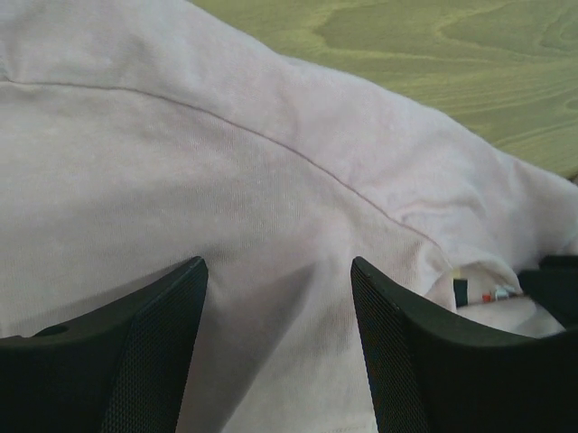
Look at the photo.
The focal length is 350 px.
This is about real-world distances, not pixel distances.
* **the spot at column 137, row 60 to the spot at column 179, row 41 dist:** 2 centimeters
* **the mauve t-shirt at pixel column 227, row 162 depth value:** 17 centimeters
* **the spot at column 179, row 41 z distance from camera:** 16 centimeters
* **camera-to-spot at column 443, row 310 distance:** 9 centimeters
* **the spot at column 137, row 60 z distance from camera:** 15 centimeters
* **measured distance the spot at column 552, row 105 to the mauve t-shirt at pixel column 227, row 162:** 31 centimeters
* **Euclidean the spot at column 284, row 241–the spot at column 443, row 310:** 10 centimeters
